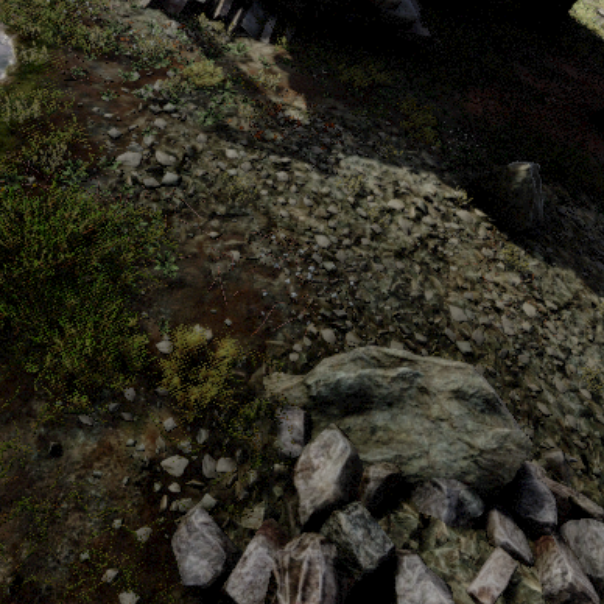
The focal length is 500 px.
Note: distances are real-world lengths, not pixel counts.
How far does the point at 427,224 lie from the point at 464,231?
0.65 m

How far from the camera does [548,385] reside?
6.21m

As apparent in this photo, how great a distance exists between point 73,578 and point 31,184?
149 inches

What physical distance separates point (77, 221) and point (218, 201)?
180 cm

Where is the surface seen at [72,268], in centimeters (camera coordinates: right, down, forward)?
(-225, -33, 469)

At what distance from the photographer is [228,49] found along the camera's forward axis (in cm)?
785

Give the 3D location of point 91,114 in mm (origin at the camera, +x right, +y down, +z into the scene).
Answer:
(-2736, -2432, 6013)

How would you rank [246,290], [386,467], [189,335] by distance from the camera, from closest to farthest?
1. [386,467]
2. [189,335]
3. [246,290]

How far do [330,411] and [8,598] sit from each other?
8.81 ft

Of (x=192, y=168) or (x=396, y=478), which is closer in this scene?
(x=396, y=478)

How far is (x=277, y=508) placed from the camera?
4.19 meters

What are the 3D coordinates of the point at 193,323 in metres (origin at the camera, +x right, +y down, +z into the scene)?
(-1.08, 0.19, 4.90)

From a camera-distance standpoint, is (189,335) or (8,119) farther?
(8,119)

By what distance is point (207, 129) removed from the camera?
21.6ft

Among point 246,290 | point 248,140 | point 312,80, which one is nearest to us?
point 246,290

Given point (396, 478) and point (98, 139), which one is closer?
point (396, 478)

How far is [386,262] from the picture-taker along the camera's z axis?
6354mm

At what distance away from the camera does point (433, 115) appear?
8987 millimetres

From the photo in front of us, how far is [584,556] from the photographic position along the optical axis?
4.49 meters

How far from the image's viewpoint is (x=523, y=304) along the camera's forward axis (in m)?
6.88

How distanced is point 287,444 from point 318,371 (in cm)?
68

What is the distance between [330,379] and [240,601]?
1.77 meters

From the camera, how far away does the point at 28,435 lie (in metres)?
3.86
